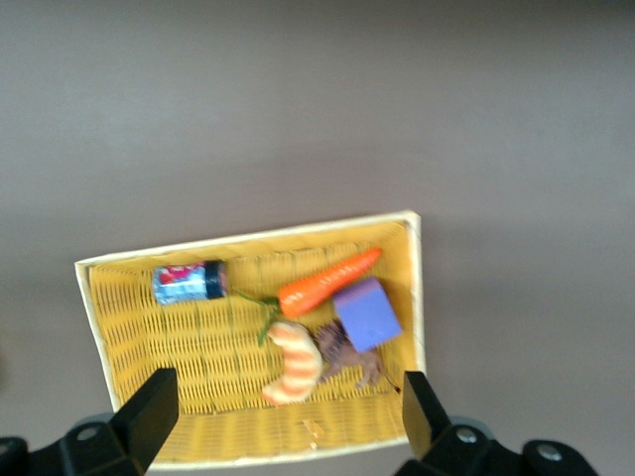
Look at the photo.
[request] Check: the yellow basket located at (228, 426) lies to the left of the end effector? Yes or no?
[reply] Yes
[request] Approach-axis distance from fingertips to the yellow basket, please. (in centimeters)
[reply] 32.5 cm
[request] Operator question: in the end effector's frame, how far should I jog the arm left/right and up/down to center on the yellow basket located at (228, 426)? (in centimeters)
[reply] Left: 10.8 cm, down: 23.1 cm
